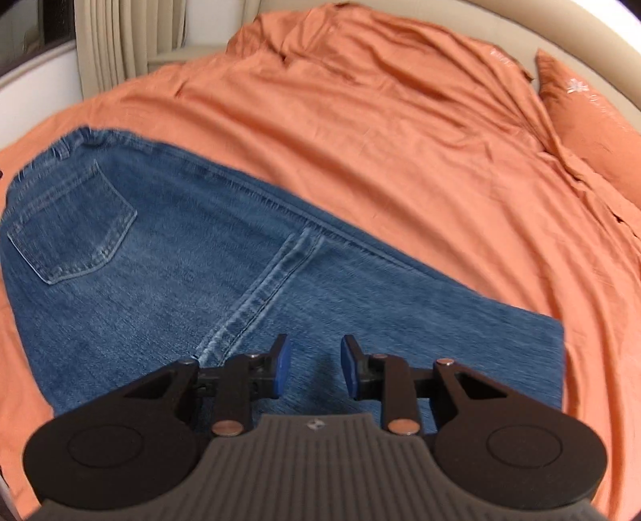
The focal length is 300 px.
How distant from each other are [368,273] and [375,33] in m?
0.711

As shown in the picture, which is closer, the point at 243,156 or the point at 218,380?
the point at 218,380

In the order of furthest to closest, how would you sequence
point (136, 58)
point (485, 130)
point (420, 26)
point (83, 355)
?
point (136, 58) > point (420, 26) > point (485, 130) > point (83, 355)

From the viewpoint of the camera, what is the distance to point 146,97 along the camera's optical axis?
0.392 meters

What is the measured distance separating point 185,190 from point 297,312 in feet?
0.526

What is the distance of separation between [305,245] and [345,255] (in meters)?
0.035

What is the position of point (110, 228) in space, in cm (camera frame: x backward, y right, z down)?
(-21.8, -19.3, -3.8)

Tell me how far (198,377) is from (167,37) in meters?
1.715

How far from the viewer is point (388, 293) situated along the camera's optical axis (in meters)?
0.235

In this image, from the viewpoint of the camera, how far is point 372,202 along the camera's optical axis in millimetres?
302

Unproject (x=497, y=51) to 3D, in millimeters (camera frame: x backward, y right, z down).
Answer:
(-602, 549, -679)

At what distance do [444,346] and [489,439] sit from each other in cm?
17.6

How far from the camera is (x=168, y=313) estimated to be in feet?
0.616

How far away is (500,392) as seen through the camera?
0.064m

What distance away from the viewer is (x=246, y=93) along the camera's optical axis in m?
0.435

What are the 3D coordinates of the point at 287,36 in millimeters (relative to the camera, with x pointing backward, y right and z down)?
(-638, -94, -657)

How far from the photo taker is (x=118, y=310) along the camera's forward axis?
6.98 inches

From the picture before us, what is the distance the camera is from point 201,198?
251mm

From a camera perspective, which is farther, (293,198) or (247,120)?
(247,120)

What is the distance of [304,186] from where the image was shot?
29.5cm

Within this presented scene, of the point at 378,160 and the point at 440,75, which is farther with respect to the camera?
the point at 440,75

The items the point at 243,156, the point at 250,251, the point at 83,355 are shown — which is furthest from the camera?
the point at 243,156

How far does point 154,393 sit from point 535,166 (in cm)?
63.1
